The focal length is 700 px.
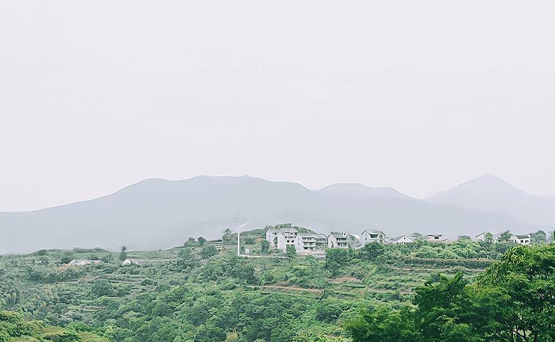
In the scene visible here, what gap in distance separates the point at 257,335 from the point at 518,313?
35.4 meters

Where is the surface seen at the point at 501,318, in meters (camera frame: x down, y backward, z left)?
(4.53, -20.53, -6.87)

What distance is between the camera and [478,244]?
3016 inches

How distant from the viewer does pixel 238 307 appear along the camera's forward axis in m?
59.2

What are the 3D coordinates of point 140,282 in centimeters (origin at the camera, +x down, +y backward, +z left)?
(1291, -8024, 1548)

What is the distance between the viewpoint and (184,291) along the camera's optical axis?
6962 centimetres

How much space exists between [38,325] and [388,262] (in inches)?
1379

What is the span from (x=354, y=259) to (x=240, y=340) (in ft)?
79.8

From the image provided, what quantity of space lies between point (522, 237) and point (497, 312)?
60.3 metres

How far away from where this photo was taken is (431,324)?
20.5 m

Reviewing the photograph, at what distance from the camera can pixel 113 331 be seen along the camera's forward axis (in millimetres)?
61376

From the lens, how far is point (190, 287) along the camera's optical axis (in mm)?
71427

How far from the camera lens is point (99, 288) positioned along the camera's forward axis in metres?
78.5

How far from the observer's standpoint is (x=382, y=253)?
7337 cm

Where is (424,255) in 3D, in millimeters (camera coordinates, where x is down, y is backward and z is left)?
(8796, -70642, -15289)

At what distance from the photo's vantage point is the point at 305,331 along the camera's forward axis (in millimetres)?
48607
